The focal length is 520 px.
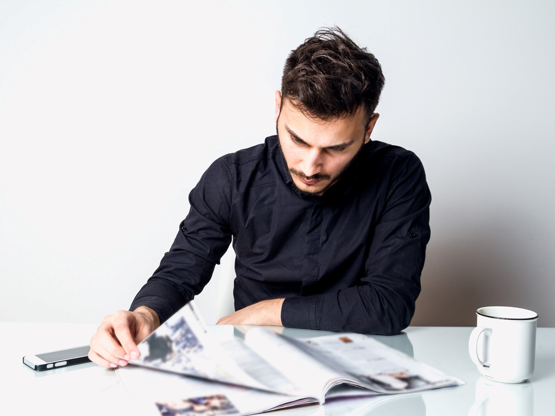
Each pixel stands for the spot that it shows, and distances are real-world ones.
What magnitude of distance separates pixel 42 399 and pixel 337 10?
189 centimetres

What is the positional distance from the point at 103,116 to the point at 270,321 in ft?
4.88

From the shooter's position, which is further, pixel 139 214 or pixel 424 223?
pixel 139 214

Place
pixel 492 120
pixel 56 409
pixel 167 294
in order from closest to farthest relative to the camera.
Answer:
1. pixel 56 409
2. pixel 167 294
3. pixel 492 120

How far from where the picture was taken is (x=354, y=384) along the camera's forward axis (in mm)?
758

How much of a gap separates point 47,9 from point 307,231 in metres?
1.62

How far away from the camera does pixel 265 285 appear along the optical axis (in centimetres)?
148

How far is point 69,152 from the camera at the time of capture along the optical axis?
7.47ft

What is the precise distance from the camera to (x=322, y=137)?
1183mm

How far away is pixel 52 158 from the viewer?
228 centimetres

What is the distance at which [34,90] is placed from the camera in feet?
7.39

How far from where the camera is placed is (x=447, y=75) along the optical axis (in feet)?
7.14

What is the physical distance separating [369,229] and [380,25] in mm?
1138

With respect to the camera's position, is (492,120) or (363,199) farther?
(492,120)

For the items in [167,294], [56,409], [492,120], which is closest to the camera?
[56,409]

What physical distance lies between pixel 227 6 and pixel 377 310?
1592 millimetres

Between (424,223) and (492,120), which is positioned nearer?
(424,223)

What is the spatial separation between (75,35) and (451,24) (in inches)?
62.6

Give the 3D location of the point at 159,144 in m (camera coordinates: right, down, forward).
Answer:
(-0.51, -0.28, 2.27)

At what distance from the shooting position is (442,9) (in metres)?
2.15

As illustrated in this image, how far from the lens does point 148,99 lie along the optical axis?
2251 millimetres

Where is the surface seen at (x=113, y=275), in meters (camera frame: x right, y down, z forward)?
(-0.74, 0.30, 2.36)

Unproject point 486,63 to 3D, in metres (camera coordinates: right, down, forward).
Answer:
(0.88, -0.60, 2.16)
